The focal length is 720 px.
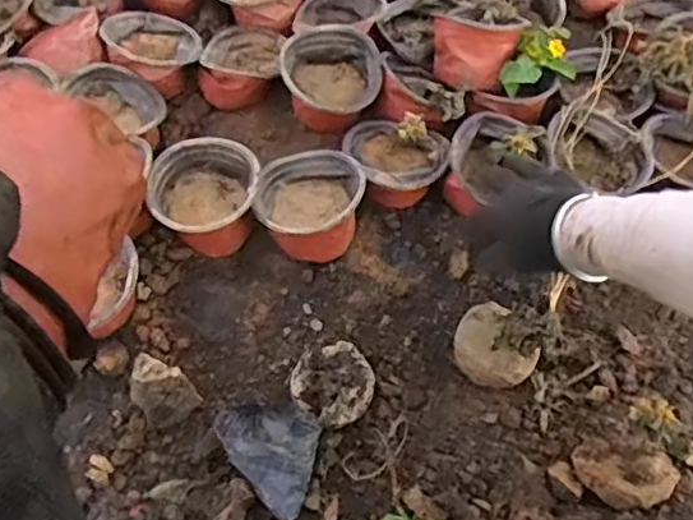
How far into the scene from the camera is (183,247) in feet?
2.206

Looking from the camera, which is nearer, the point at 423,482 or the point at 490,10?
the point at 423,482

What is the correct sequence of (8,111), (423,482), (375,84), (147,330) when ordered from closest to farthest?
(8,111) < (423,482) < (147,330) < (375,84)

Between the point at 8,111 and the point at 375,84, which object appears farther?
the point at 375,84

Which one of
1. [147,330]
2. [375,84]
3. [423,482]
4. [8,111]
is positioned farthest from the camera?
[375,84]

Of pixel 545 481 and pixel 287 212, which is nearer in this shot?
pixel 545 481

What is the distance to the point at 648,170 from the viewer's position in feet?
2.235

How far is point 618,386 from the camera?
0.633 metres

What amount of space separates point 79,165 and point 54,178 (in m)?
0.012

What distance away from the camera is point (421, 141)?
709 mm

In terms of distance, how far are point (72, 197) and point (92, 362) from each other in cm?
41.7

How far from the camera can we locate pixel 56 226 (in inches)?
9.32

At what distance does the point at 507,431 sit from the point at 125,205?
0.437 meters

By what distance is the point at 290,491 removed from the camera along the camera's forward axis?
55.0 centimetres

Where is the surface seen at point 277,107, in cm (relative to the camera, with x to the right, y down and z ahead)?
(-7.2, -15.8, 75.2)

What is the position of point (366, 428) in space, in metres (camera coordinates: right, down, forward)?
(0.017, 0.141, 0.605)

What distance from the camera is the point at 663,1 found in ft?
2.738

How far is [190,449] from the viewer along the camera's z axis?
595 mm

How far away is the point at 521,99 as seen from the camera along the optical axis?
710 mm

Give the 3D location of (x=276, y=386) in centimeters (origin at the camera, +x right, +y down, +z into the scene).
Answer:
(-6.0, 10.9, 62.3)

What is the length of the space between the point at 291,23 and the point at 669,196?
0.478 meters

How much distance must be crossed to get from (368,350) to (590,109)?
1.045 ft

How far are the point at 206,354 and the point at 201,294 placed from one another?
0.061 m
